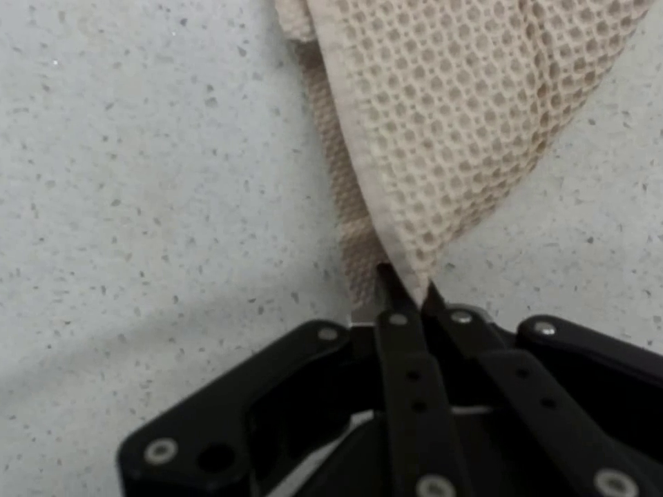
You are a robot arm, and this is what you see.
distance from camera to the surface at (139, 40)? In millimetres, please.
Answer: ~164 mm
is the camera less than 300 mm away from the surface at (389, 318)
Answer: yes
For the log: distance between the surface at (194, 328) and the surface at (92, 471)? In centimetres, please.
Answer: ~8.0 cm
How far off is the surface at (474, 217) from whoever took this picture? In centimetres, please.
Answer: ~16.3 cm
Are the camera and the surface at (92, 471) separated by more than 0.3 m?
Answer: no
